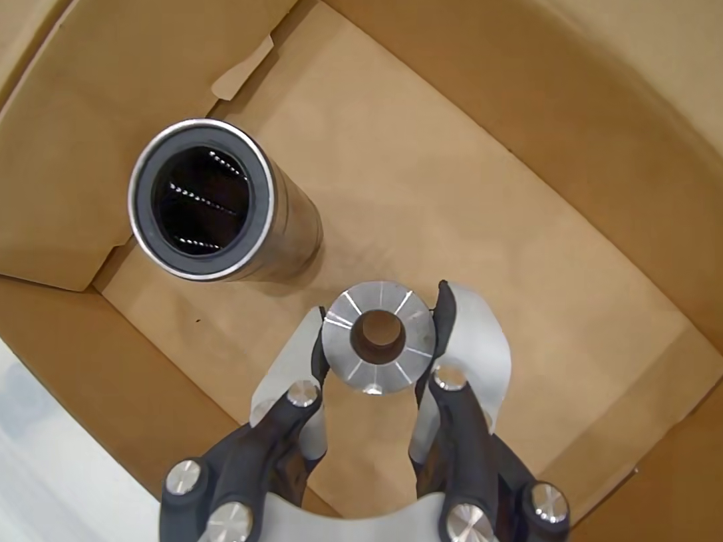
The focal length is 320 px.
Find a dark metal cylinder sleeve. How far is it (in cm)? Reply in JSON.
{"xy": [213, 211], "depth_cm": 11.5}
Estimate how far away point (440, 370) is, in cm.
8.7
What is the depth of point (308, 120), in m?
0.156
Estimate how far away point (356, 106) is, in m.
0.152
